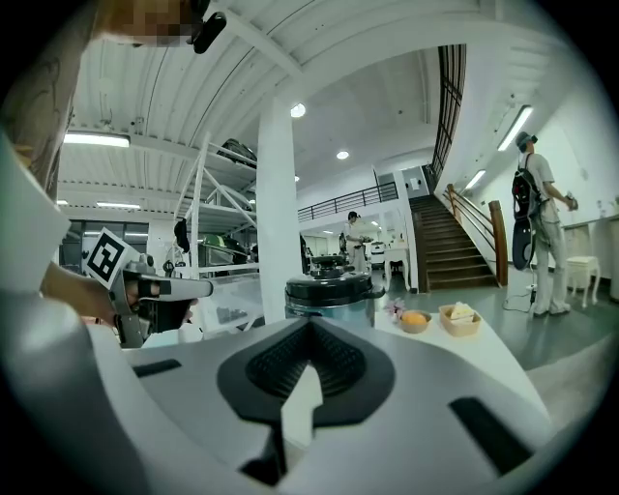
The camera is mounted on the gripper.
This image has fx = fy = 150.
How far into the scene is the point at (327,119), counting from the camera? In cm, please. approx. 426.2 centimeters
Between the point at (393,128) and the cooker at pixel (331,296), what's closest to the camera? the cooker at pixel (331,296)
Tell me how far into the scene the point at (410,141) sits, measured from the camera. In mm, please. approx. 4649 millimeters
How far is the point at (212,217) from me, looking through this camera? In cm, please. approx. 107.3 centimeters
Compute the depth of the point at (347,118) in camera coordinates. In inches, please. approx. 166.9 inches
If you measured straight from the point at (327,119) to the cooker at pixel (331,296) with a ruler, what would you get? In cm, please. approx. 608.0 centimeters
